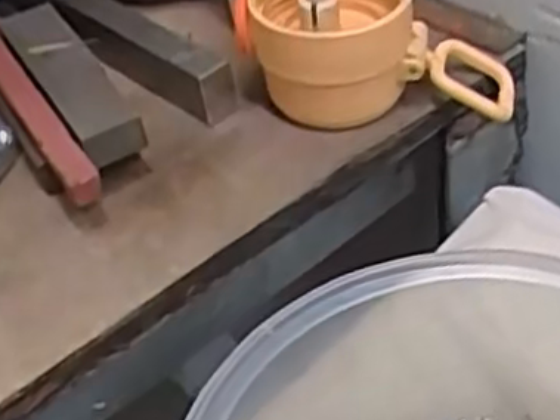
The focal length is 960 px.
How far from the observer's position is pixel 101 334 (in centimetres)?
32.9

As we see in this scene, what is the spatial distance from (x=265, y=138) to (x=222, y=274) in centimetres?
6.6

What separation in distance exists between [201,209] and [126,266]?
38 mm

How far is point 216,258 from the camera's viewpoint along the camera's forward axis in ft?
1.139

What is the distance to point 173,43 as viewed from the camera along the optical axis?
407 millimetres

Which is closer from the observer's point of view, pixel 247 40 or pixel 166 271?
pixel 166 271

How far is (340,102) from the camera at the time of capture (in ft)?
1.240

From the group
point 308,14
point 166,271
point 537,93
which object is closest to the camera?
point 166,271

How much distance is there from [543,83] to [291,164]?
127 mm

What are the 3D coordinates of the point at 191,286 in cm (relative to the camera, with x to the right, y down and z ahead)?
(-3.1, 2.7, 34.5)

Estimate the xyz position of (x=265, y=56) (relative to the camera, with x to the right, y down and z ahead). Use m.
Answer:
(-0.006, -0.060, 0.377)

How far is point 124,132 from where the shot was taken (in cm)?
35.8

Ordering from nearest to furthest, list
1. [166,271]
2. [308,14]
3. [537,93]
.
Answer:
[166,271] → [308,14] → [537,93]

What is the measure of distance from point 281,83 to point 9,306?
132 millimetres

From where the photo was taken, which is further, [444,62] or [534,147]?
[534,147]

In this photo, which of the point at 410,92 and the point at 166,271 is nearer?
the point at 166,271

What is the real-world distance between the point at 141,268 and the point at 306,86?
0.309 feet

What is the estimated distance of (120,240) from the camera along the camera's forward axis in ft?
1.208

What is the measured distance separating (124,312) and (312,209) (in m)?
0.084

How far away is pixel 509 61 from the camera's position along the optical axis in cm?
40.9

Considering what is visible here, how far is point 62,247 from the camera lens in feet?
1.204

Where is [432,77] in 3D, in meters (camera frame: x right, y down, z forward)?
(0.061, -0.053, 0.385)

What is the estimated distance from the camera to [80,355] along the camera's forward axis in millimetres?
328
